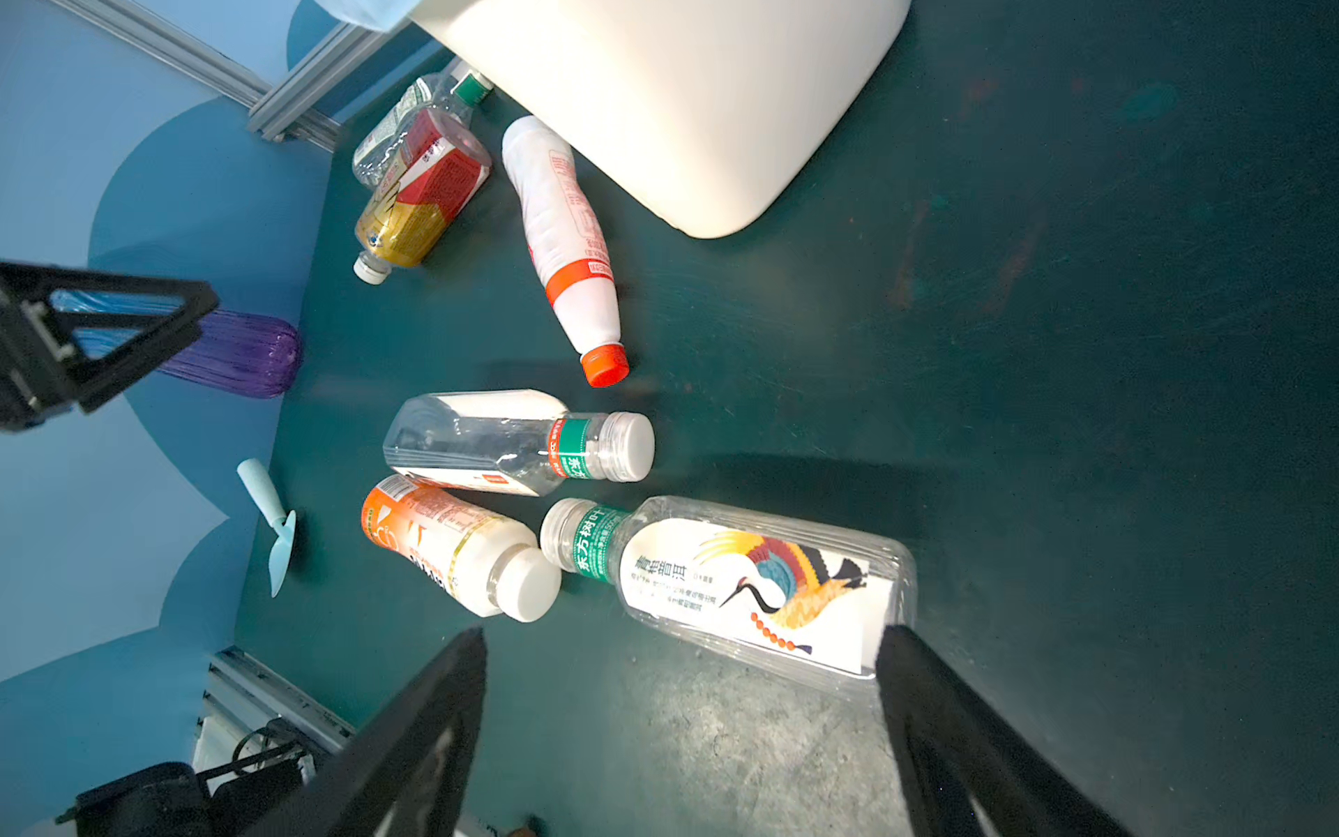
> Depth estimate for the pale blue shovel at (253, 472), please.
It's 59.8 centimetres away.
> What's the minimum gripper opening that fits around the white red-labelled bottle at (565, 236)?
It measures about 5.2 centimetres.
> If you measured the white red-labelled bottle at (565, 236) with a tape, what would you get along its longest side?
Around 20.5 centimetres, longest side.
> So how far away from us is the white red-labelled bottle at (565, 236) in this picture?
Looks like 33.0 centimetres.
